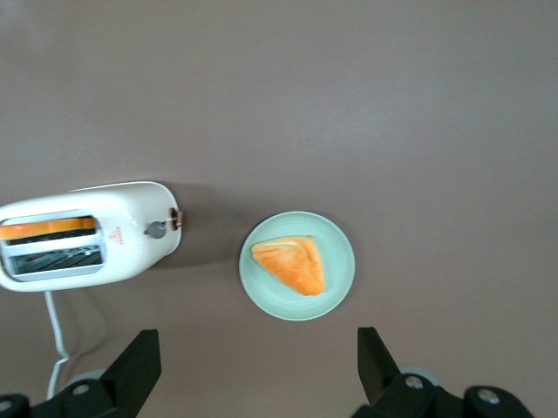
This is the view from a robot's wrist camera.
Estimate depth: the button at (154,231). 0.456 m
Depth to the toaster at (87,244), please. 0.453 m
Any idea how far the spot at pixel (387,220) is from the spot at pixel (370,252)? 0.063 m
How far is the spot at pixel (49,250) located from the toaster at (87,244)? 0.056 m
